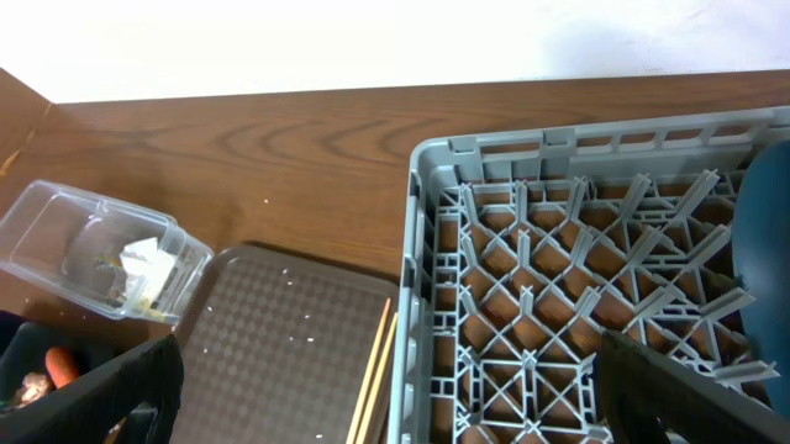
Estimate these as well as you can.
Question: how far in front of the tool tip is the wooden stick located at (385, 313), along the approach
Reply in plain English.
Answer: Counting only the direction the gripper points, the wooden stick located at (385, 313) is ahead of the jaw tips by 30.2 cm.

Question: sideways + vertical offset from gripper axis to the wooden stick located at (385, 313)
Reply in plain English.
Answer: The alignment correction needed for the wooden stick located at (385, 313) in the end effector's frame is 0.8 cm to the left and 21.7 cm down.

